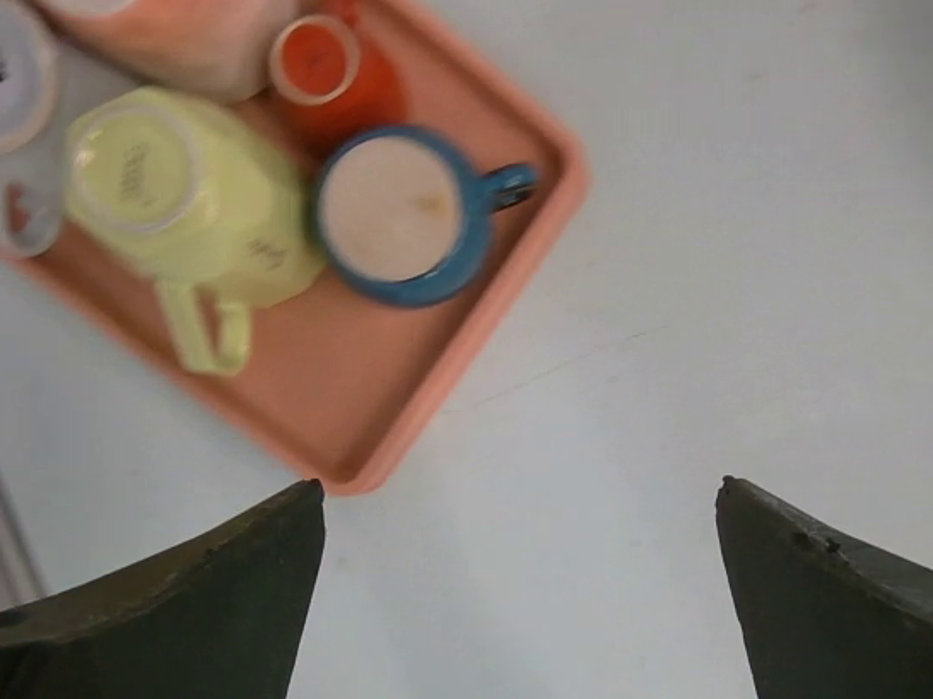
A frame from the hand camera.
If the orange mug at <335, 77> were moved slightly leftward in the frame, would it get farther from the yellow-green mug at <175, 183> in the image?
no
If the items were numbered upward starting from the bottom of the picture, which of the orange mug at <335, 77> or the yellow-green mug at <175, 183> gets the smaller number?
the yellow-green mug
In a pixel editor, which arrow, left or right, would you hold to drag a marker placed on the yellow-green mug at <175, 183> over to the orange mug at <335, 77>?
right
